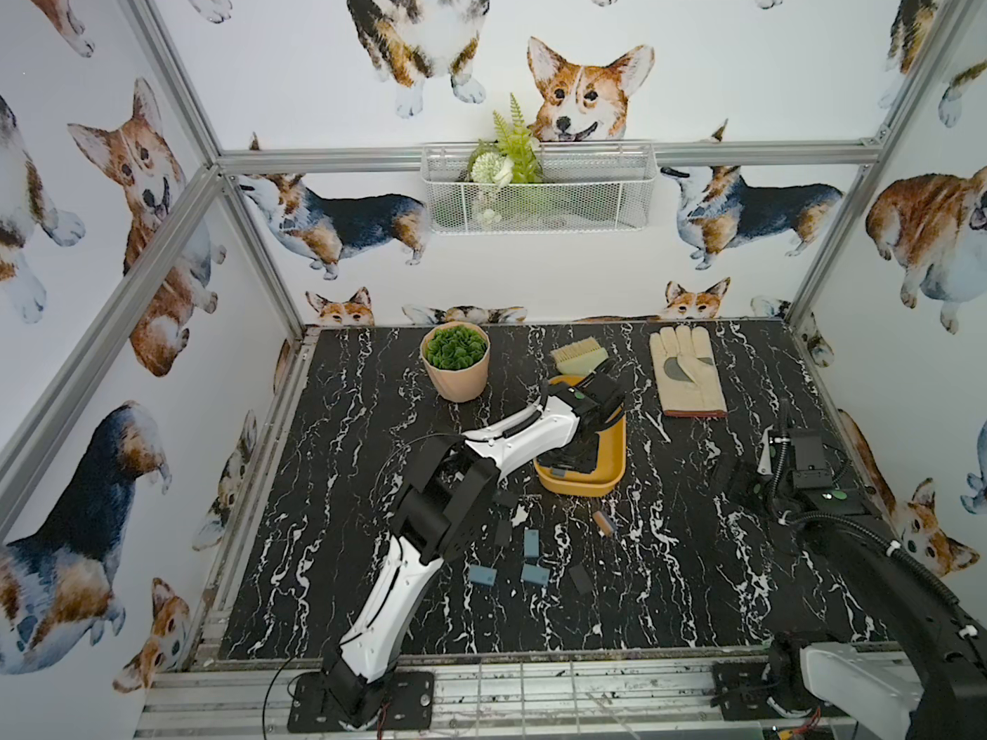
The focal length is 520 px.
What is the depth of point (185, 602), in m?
0.85
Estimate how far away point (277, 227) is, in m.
1.07
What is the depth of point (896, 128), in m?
0.90
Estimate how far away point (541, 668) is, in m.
0.79
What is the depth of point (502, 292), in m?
1.23
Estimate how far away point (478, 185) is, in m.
0.86
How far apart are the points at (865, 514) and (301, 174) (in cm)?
103.5
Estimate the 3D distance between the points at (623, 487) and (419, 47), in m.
0.82
